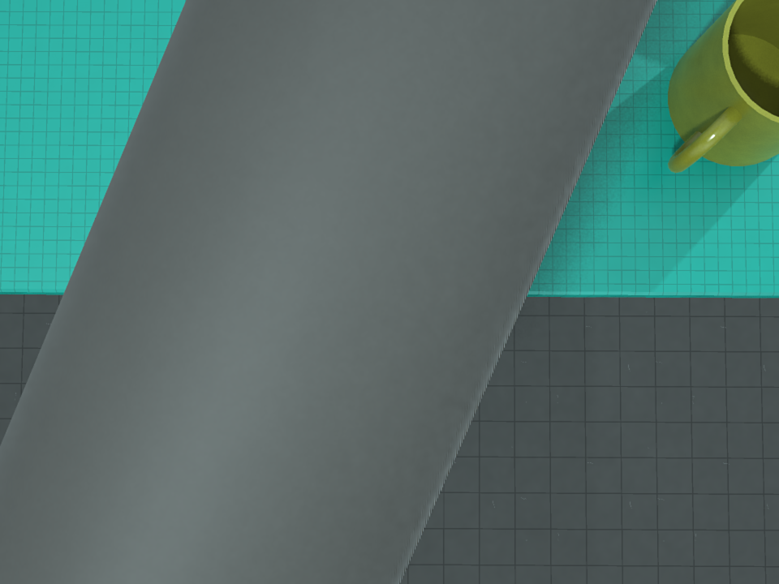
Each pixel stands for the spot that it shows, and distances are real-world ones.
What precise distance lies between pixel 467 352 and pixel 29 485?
0.08m

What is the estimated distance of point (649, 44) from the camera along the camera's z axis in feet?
2.09

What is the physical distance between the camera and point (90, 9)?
641 mm

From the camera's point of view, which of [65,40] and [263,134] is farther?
[65,40]

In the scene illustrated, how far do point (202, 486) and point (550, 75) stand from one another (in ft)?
0.29

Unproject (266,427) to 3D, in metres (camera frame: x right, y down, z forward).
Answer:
(-0.019, 0.021, 0.153)

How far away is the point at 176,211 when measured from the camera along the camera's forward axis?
0.16 metres

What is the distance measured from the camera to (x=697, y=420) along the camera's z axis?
60.72 inches

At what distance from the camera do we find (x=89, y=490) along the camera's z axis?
0.16m

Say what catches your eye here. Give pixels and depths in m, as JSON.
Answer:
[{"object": "mug", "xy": [720, 95], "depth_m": 0.549}]

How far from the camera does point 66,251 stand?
2.065ft

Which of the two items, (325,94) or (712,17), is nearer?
(325,94)

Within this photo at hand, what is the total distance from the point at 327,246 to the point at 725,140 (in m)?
0.49

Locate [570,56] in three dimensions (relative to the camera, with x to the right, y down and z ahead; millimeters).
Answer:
(30, -39, 161)

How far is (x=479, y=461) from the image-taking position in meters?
1.54

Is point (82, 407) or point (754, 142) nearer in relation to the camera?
point (82, 407)

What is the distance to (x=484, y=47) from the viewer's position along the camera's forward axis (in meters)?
0.15

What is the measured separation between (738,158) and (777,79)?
67 millimetres
